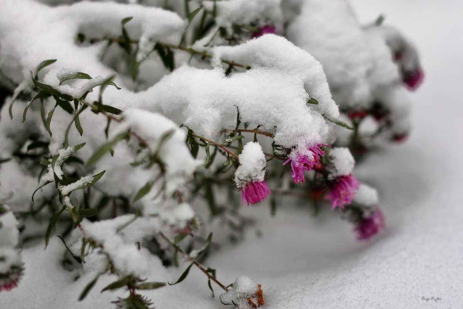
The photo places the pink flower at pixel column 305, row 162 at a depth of 31.5 centimeters.
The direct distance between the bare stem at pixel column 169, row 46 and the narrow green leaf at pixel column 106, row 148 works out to 19.3 centimeters.
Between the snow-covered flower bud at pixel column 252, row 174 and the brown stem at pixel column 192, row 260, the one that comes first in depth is the snow-covered flower bud.
